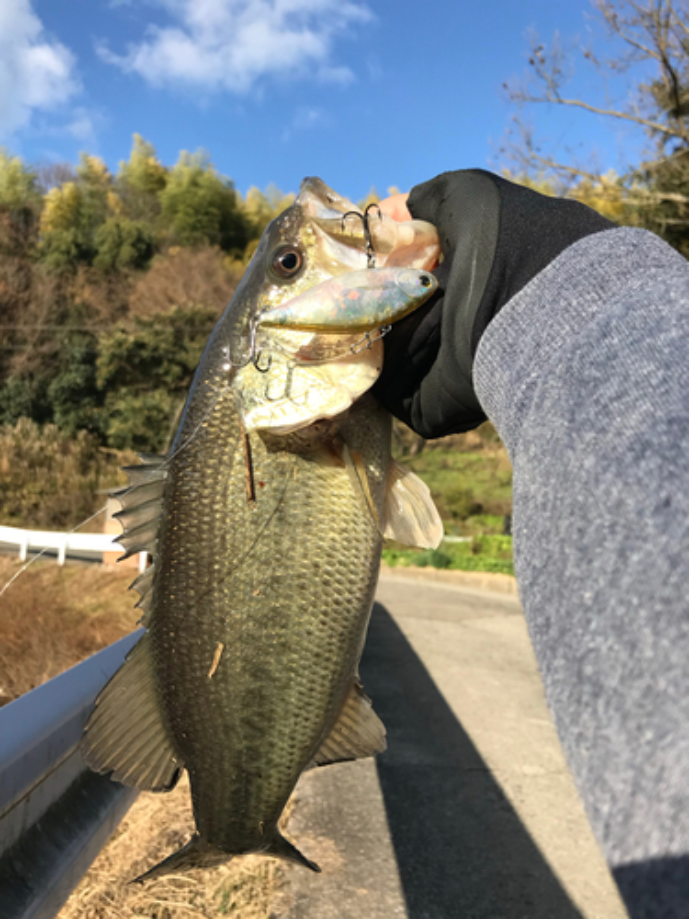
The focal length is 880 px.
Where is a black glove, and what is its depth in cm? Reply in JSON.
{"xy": [471, 289], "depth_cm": 33.0}
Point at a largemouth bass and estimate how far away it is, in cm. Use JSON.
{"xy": [259, 555], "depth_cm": 37.2}
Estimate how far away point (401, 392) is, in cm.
40.3
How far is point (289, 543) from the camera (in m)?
0.37
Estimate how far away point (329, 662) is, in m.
0.38
